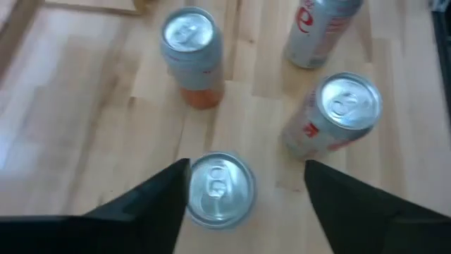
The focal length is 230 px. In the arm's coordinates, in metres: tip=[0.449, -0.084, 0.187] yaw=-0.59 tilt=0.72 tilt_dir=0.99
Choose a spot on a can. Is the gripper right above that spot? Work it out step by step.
Can: pixel (214, 190)
Where the gripper would land: (241, 187)
Offset right in the picture ≈ -0.021 m
Offset up in the picture ≈ -0.002 m
Picture right, in the arm's axes = (cos(yaw), sin(yaw)) = (cos(-0.59), sin(-0.59)) = (0.831, -0.556)
Picture up, in the arm's axes = (-sin(yaw), cos(yaw)) = (0.556, 0.831)
Move = offset right × picture right + offset up × picture up = -0.021 × (0.831, -0.556) + (-0.002) × (0.556, 0.831) = (-0.019, 0.010) m
New position = tip + move = (0.449, -0.084) + (-0.019, 0.010) = (0.430, -0.074) m
Distance to move = √((-0.019)² + 0.010²) = 0.021 m
Lined up (within 0.02 m)? 0.021 ≥ 0.02, so no
